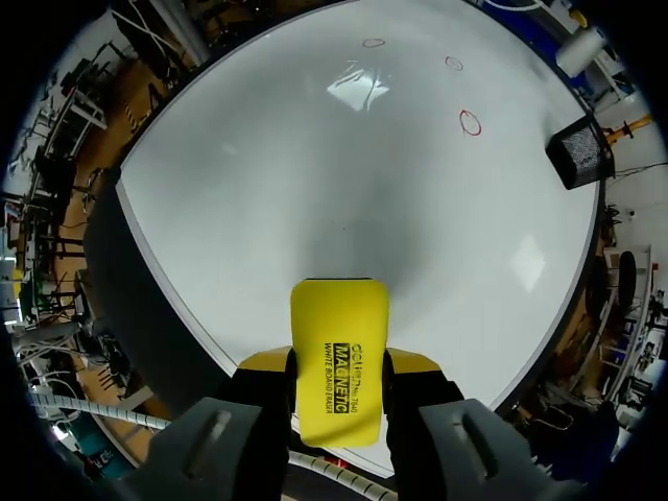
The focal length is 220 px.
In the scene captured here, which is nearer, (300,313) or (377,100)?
(300,313)

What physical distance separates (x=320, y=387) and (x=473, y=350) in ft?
0.542

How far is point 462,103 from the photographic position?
17.8 centimetres

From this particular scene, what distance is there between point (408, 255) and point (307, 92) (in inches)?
7.50

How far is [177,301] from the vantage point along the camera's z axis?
17.6cm

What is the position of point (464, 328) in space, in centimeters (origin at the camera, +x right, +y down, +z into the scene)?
(11.7, 6.8, 17.3)

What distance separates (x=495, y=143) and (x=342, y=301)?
24.0cm

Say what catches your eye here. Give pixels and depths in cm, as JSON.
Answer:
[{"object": "eraser", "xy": [338, 354], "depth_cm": 9.2}]

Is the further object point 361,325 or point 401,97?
point 401,97

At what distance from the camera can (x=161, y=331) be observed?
175mm

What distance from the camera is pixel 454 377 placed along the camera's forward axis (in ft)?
0.564

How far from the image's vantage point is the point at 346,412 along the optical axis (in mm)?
89

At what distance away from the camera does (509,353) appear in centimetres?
17.1

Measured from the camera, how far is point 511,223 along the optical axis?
17.5 cm

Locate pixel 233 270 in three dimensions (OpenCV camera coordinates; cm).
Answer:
(-9.2, 1.3, 17.6)

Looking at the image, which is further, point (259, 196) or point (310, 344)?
point (259, 196)

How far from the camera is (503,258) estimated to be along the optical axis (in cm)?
17.4

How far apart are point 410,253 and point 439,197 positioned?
5.8 cm
